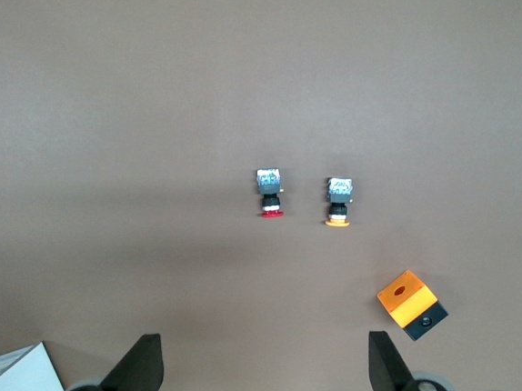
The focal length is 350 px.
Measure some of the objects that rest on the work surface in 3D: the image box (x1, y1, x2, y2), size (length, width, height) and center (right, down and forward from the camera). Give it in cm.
- orange and black block: [377, 270, 448, 340], [7.2, 7.0, 7.7], [24.1, 17.4, 55.0] cm
- small blue toy figure: [256, 168, 284, 218], [7.7, 3.4, 2.8], [1.5, -0.4, 56.3] cm
- small blue toy figure: [326, 177, 353, 227], [7.7, 3.6, 2.8], [12.4, 1.0, 55.9] cm

